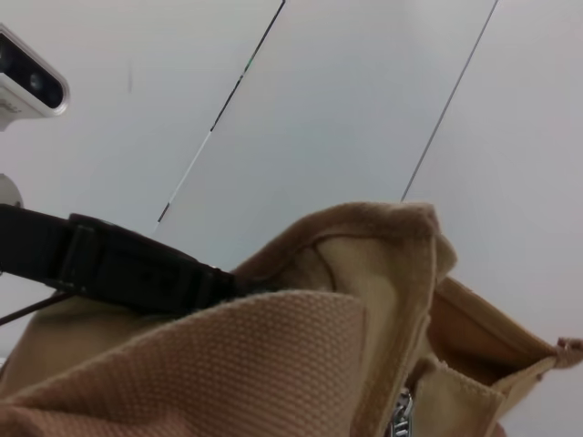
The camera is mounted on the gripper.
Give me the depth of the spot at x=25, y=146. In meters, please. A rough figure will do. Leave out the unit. 0.73
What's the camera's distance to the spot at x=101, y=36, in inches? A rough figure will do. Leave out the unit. 30
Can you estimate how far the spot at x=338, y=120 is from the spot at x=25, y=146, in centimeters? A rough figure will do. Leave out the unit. 41
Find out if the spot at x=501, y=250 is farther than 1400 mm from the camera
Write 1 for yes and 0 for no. 0
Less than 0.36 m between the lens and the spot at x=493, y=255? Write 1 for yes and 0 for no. 0
